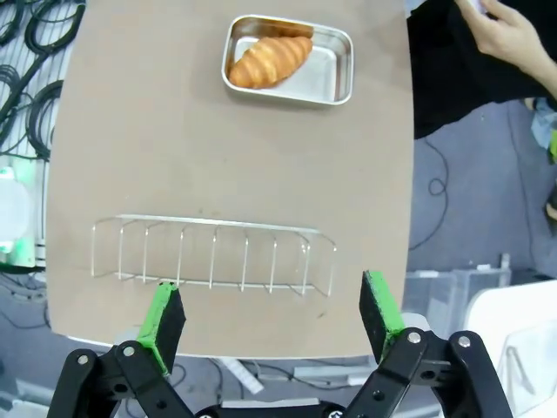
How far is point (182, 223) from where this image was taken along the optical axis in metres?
0.45

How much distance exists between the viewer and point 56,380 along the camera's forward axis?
1257 millimetres

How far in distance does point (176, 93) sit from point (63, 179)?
8.96 inches

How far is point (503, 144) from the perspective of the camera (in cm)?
162.1

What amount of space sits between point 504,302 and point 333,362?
40.79 inches

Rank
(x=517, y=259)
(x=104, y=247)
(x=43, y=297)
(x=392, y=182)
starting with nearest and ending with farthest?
(x=104, y=247) < (x=392, y=182) < (x=43, y=297) < (x=517, y=259)

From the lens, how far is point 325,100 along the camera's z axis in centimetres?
47.5

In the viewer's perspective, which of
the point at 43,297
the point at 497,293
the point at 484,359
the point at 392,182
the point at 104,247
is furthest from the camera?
the point at 43,297

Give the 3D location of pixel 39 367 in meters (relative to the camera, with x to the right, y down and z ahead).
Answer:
(-1.355, 0.852, 1.241)

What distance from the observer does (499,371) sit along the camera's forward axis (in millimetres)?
556

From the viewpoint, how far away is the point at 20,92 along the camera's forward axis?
1.613 feet

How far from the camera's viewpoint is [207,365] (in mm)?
1337

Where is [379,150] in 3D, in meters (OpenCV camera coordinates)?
(0.159, -0.105, 0.491)

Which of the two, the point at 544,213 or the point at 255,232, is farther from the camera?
the point at 544,213

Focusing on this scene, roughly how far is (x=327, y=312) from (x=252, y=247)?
15.6cm

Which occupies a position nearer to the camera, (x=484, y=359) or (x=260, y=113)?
(x=484, y=359)

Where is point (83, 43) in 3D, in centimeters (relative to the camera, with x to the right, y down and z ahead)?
(-34.4, -29.6, 41.2)

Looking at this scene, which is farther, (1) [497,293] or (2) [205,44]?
(1) [497,293]

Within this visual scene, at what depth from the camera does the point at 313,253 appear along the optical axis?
474mm

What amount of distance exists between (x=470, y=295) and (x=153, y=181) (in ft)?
5.59

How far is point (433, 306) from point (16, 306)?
88.41 inches

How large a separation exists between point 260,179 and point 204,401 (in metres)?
1.37

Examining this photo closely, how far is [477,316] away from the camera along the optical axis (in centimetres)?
53.8
